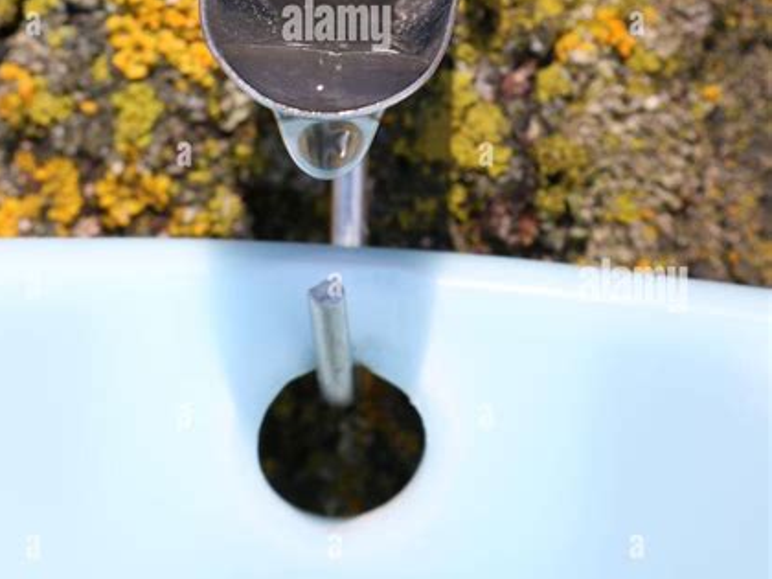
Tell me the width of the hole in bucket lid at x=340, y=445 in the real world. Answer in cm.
1.0
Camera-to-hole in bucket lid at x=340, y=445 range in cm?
15.4
